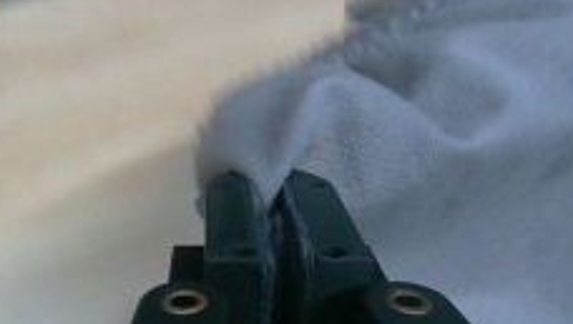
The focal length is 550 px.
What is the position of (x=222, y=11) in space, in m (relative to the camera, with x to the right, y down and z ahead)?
(-0.041, -0.092, 0.339)

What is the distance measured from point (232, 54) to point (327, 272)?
0.253m

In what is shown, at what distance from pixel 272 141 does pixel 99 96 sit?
0.187 m

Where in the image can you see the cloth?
(486, 172)

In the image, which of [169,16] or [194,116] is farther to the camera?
[169,16]

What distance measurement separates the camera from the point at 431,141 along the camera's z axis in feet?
0.456

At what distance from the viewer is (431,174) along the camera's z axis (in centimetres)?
14.3

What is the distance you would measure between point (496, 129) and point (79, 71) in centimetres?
21.8

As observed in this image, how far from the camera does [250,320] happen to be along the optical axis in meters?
0.078

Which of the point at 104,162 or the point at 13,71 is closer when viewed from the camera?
the point at 104,162

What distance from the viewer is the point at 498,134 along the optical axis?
0.503 ft

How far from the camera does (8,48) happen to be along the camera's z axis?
28.8 centimetres

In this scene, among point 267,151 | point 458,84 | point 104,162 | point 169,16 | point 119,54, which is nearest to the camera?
point 267,151

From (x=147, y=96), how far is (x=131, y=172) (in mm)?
50

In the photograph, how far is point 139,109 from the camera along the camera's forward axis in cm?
27.8

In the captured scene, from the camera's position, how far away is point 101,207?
23.9 centimetres

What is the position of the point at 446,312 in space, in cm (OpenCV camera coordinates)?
(2.0, 1.9, 7.1)

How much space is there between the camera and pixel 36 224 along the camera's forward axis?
0.227 m
